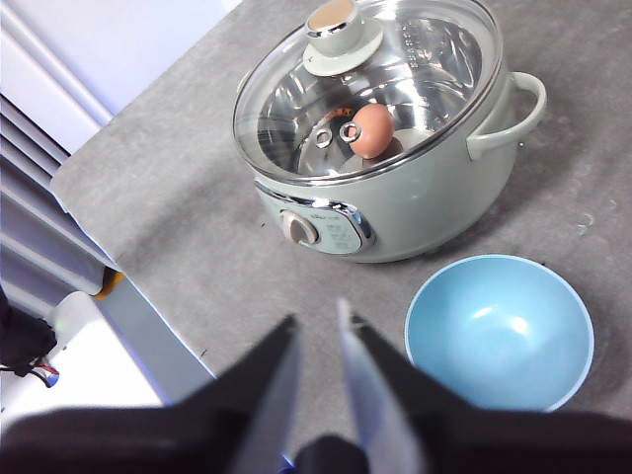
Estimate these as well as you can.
Is the blue bowl-shaped plate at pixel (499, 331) rightward of where the gripper currently is?
Yes
how far left or right do the fingers have to go to be in line with the brown egg
Give it in cm. A rough figure will do.
Close to 5 centimeters to the right.
Measure how far the lid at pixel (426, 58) is from the gripper's fingertips. Give it in cm. A rough figure will do.
roughly 38 centimeters
Along the approach axis only, how far from the fingertips to the brown egg? Give it in cm. A rough figure will do.
The brown egg is 30 centimeters ahead.
Project the fingertip-to-blue bowl-shaped plate vector onto the approach axis: how long is it? Give it in cm. A rough figure will do.
Around 18 centimeters to go.
up or down in the cam view to aim at the brown egg
Needs to go up.
